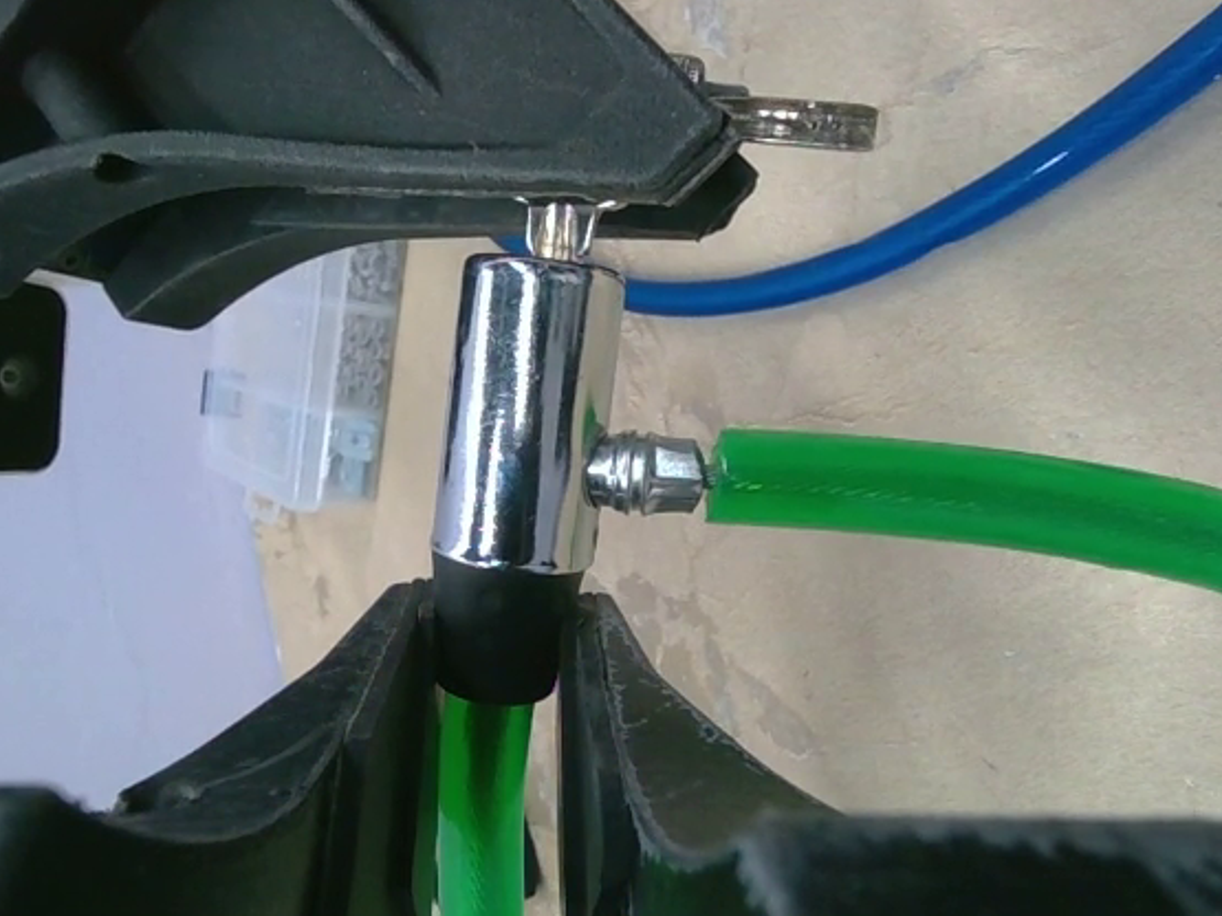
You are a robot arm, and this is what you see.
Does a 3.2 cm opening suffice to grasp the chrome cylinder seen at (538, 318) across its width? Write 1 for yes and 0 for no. 1
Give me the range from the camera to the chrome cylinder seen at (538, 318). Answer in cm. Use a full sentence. The estimated depth of the chrome cylinder seen at (538, 318) from the camera is 11.5 cm.
